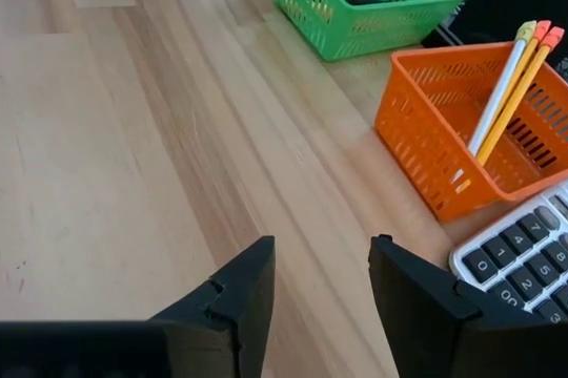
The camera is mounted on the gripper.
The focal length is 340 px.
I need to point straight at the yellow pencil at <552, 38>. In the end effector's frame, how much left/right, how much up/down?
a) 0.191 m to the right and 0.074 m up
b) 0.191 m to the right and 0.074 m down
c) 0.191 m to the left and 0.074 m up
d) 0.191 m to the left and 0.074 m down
a
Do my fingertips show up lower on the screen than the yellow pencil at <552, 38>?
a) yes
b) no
a
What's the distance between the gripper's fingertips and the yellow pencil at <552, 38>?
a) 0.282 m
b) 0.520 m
a
